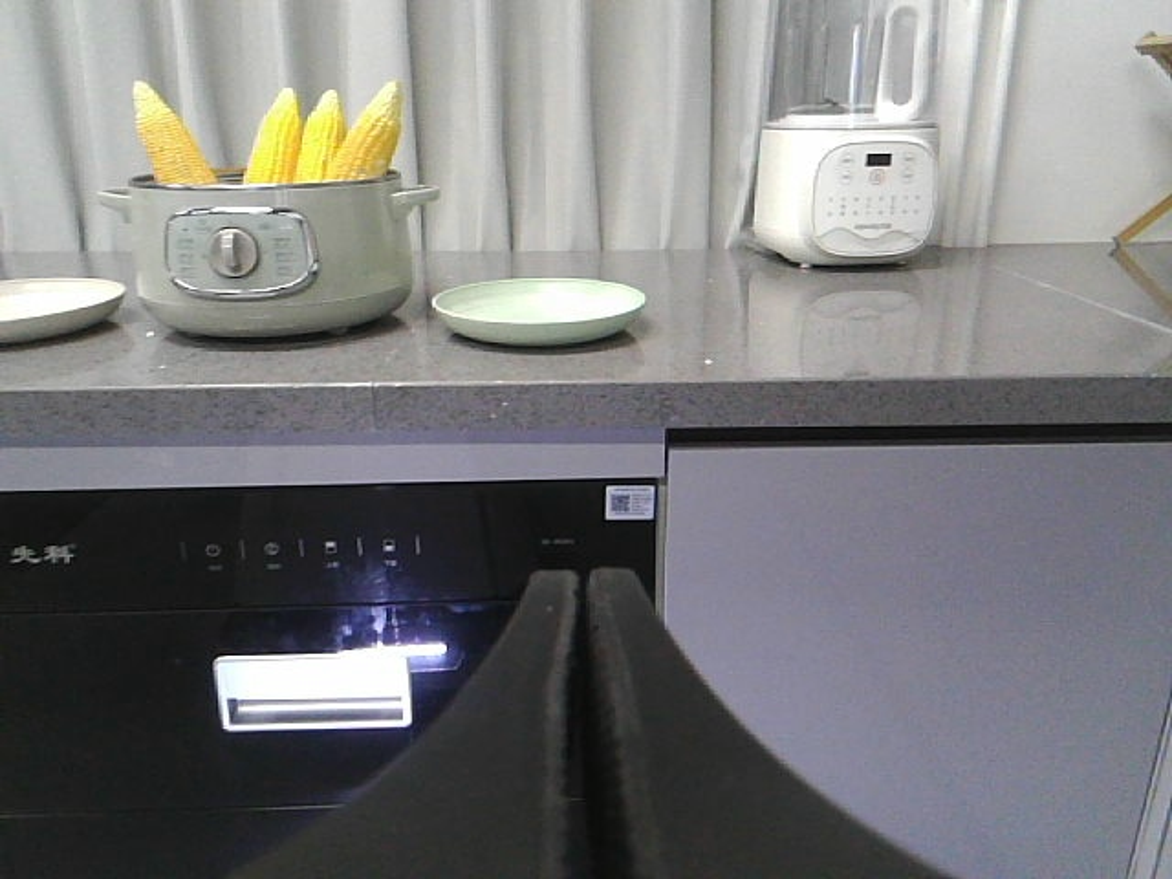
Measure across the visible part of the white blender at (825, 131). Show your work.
Actual size ≈ 20.5 cm
Edges: (763, 131), (937, 133)
Size in pixels = √((937 − 763)² + (133 − 131)²) = 174 px
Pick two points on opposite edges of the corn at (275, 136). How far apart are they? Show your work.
Actual size ≈ 4.4 cm
Edges: (256, 133), (299, 141)
Size in pixels = √((299 − 256)² + (141 − 133)²) = 44 px
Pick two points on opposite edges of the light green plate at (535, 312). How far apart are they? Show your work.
Actual size ≈ 18.6 cm
Edges: (436, 312), (638, 312)
Size in pixels = 638 − 436 = 202 px
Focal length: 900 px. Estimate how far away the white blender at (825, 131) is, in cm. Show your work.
Distance from the camera = focal length × actual size / size in pixels = 900 × 20.5 / 174 = 106.0 cm
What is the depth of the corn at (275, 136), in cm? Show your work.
Distance from the camera = focal length × actual size / size in pixels = 900 × 4.4 / 44 = 90.0 cm
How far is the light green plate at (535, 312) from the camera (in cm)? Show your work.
Distance from the camera = focal length × actual size / size in pixels = 900 × 18.6 / 202 = 82.9 cm
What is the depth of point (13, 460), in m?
0.708
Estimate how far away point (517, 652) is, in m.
0.079
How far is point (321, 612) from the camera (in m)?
0.781
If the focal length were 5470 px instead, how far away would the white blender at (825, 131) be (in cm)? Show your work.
Distance from the camera = focal length × actual size / size in pixels = 5470 × 20.5 / 174 = 644.5 cm
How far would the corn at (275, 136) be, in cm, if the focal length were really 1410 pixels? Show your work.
Distance from the camera = focal length × actual size / size in pixels = 1410 × 4.4 / 44 = 141.0 cm
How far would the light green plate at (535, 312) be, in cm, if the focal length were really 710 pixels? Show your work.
Distance from the camera = focal length × actual size / size in pixels = 710 × 18.6 / 202 = 65.4 cm
